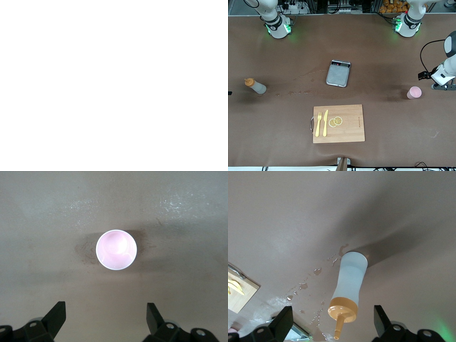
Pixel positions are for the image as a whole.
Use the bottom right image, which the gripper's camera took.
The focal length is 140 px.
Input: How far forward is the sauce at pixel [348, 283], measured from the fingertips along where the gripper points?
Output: Approx. 0.115 m.
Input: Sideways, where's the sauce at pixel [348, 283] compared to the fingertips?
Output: Right: 0.024 m.
